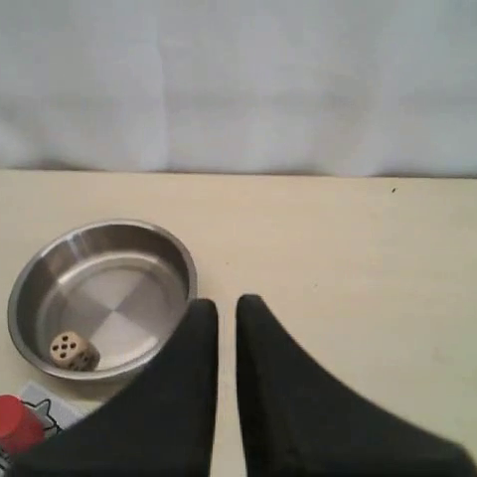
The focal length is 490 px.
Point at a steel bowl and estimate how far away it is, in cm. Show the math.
Position in the image: (113, 282)
Opposite edges: (48, 374), (148, 224)
Apparent span = sqrt((148 - 48)^2 + (374 - 224)^2) = 180 px
Real span ≈ 17.4 cm
Depth = focal length * real span / apparent span = 490 * 17.4 / 180 = 47.4 cm
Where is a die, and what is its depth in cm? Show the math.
Position in the image: (72, 352)
Opposite edges: (50, 350), (96, 350)
Apparent span = 96 - 50 = 46 px
Real span ≈ 4.2 cm
Depth = focal length * real span / apparent span = 490 * 4.2 / 46 = 44.7 cm
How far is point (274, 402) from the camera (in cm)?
7.0
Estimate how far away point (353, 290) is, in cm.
49.6
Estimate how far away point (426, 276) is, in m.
0.500
